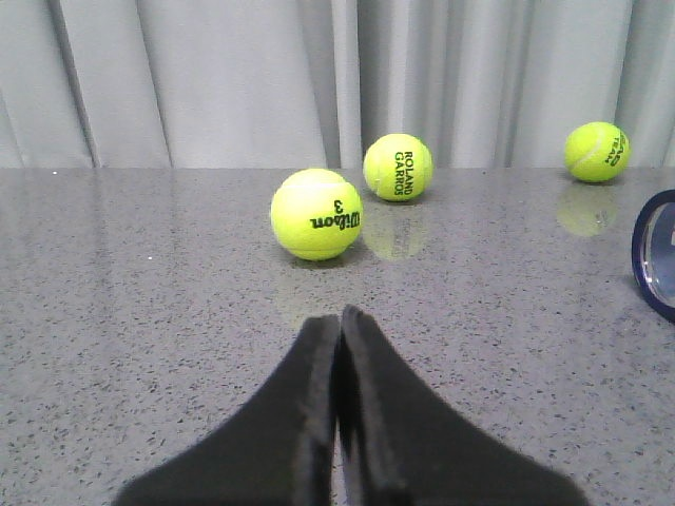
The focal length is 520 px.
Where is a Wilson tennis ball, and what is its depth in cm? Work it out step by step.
Location: (317, 210)
Edge pixels: (270, 214), (362, 214)
Apparent size = 362 − 270 = 92 px
Physical size ≈ 6.6 cm
Distance = focal length × physical size / apparent size = 520 × 6.6 / 92 = 37.3 cm
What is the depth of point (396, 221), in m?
0.469
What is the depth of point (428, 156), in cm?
50.6
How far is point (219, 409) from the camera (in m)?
0.241
